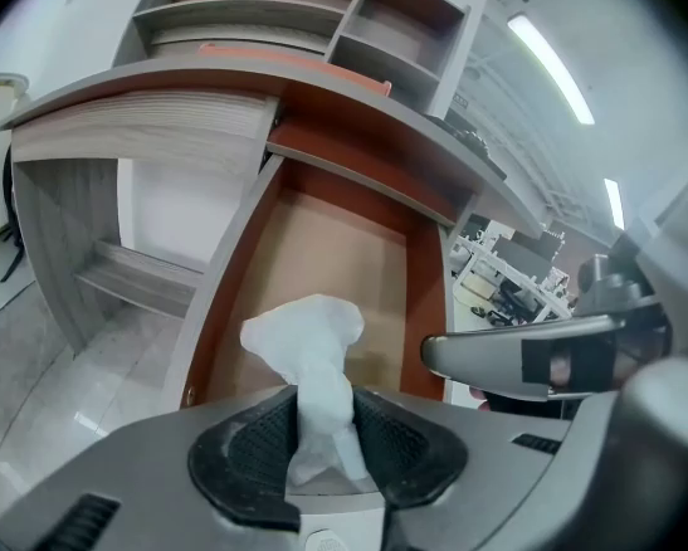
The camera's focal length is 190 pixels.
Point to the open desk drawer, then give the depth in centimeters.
(x=331, y=247), 20.2 cm
